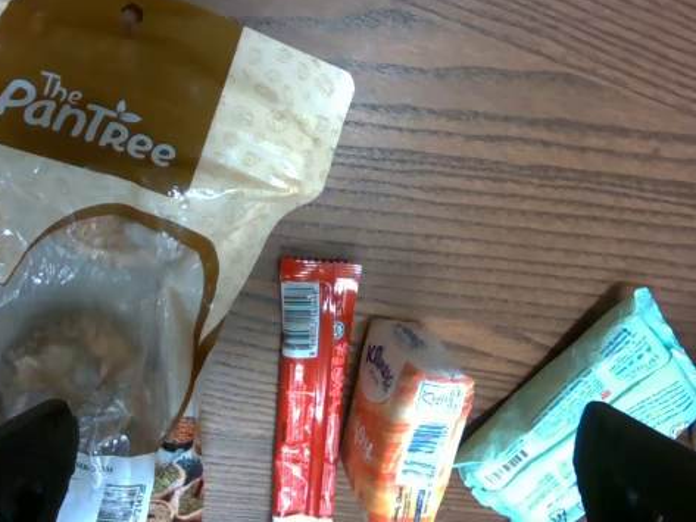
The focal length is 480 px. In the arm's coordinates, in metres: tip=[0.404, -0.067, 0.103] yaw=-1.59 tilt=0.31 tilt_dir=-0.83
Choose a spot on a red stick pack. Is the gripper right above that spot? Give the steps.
Red stick pack: pixel (317, 284)
Where the gripper would land: (257, 276)
Offset right in the image ≈ 0.023 m
Offset up in the image ≈ -0.003 m
Image right, in the arm's axes = (cos(yaw), sin(yaw)) = (cos(-1.59), sin(-1.59)) = (-0.019, -1.000)
Image up, in the arm's axes = (-sin(yaw), cos(yaw)) = (1.000, -0.019)
Move = offset right · image right + offset up · image up = 0.023 · (-0.019, -1.000) + (-0.003) · (1.000, -0.019) = (-0.003, -0.023) m
Target = tip + move = (0.404, -0.067) + (-0.003, -0.023) = (0.401, -0.090) m
Length of the move = √((-0.003)² + (-0.023)²) = 0.023 m
Lined up (within 0.02 m)? 0.023 ≥ 0.02, so no
